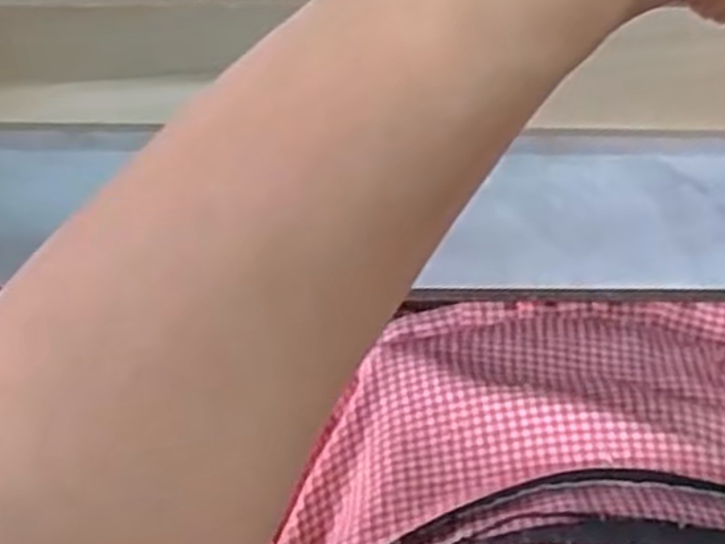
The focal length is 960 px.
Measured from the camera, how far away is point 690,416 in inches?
14.87

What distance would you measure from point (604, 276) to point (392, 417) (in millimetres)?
102

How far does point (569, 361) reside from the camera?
0.408m

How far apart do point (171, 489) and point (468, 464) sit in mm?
203

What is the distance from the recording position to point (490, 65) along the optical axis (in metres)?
0.187

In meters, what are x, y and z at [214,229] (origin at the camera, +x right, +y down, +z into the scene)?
(-0.028, -0.008, 0.185)

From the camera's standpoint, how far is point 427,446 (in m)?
0.376

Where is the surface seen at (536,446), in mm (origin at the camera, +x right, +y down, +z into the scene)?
(68, 68, 372)

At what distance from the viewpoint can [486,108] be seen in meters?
0.189

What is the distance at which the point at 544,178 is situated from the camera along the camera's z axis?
1.186 ft

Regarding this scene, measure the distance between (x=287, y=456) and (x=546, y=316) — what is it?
0.253m

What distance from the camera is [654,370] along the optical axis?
405 millimetres

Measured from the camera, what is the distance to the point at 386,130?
0.186 metres

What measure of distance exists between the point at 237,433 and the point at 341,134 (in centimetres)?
6.3

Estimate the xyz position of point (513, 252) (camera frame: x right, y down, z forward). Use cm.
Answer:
(5.7, -0.7, 35.7)

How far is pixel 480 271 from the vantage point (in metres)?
0.354

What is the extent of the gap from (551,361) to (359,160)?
0.242 metres

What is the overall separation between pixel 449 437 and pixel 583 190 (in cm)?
11.0
